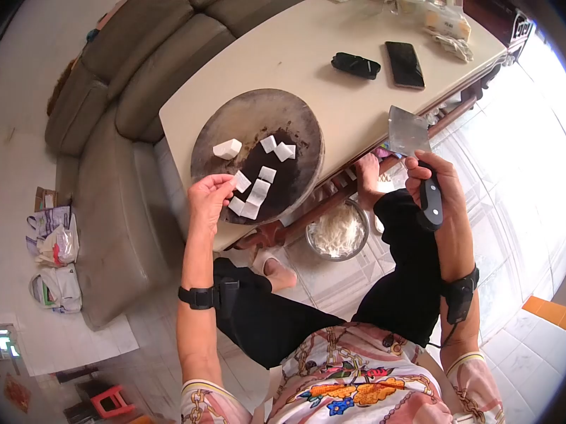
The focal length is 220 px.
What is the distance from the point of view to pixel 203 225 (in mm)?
321

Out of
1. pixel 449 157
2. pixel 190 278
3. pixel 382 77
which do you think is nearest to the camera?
pixel 190 278

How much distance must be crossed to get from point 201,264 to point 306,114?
0.34m

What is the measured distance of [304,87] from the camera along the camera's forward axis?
450mm

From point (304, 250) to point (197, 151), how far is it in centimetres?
58.7

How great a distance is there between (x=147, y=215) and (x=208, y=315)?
2.710 ft

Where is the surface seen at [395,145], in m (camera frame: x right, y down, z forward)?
(0.169, -0.101, 0.286)

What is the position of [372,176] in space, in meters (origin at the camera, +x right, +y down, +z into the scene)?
(0.290, -0.118, 0.661)

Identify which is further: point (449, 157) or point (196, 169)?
point (449, 157)

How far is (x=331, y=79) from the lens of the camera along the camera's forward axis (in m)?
0.43

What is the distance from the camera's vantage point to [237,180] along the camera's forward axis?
0.40m

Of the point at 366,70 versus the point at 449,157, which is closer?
the point at 366,70

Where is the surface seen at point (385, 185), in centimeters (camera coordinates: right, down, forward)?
(39.1, -10.5, 76.7)

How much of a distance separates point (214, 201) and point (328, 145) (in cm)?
24.4

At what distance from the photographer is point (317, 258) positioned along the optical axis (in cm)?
87.3

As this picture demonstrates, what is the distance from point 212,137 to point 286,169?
21.5cm

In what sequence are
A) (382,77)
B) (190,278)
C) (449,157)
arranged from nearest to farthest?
(190,278), (382,77), (449,157)

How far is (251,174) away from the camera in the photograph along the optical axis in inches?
16.66

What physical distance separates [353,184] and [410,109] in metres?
0.39

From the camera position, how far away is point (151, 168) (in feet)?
3.97

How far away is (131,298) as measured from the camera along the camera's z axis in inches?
28.12

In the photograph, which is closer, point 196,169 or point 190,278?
point 190,278

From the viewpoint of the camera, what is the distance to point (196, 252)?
1.041 ft
